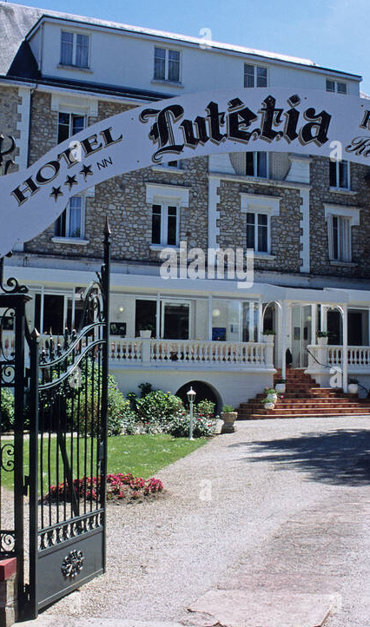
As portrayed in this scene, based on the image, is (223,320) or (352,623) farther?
(223,320)

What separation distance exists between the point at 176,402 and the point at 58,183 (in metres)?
14.5

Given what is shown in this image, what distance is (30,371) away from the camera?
257 inches

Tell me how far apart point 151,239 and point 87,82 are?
225 inches

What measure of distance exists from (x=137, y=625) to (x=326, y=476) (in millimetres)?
7235

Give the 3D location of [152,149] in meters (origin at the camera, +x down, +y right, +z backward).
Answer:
(-1.46, -0.29, -7.00)

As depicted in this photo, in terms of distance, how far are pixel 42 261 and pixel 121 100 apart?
601cm

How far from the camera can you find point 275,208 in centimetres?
2930

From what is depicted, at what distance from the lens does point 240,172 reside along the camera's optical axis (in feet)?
94.6

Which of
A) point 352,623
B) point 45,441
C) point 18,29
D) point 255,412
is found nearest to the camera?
point 352,623

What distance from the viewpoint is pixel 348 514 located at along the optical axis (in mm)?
10136

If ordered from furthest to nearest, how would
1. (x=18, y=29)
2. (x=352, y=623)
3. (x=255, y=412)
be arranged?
(x=18, y=29)
(x=255, y=412)
(x=352, y=623)

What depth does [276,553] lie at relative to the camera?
8.42 metres

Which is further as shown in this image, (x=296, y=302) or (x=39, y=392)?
(x=296, y=302)

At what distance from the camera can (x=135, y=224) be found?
27.0m

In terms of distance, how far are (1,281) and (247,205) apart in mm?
22392

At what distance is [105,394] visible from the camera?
26.1ft

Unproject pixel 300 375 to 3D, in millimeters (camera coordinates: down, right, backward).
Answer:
(2028, 3807, -25786)

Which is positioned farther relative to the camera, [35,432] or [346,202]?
[346,202]

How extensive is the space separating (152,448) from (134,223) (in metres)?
12.3

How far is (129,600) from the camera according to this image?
6980mm

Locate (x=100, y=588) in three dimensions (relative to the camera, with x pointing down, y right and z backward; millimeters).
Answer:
(2542, -781, -7352)

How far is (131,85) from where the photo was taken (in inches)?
1081
